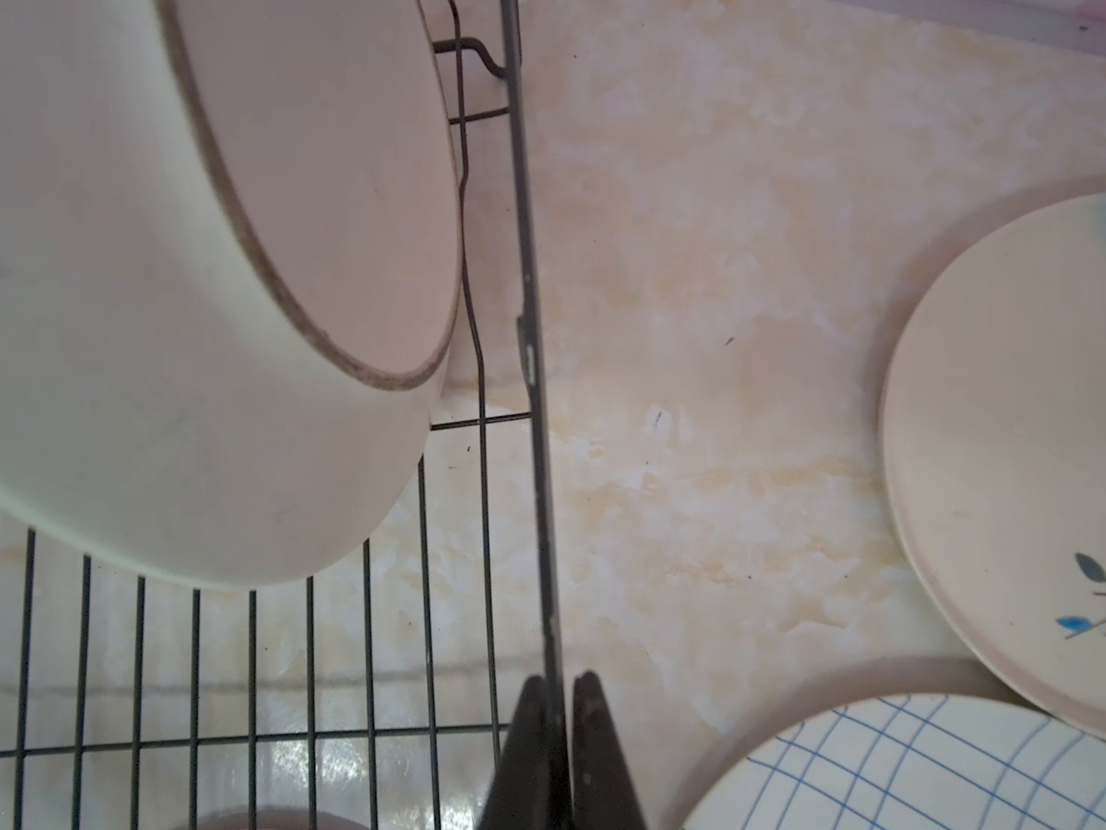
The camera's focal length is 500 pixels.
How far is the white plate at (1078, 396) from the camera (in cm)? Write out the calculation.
Real size ≈ 20.4 cm
Edge pixels: (1078, 199), (1078, 725)
Size in the image = 725 − 199 = 526 px
Distance from the camera = focal length × real size / size in the image = 500 × 20.4 / 526 = 19.4 cm
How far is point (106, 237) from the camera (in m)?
0.067
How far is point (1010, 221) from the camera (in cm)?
22.8
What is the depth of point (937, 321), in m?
0.219
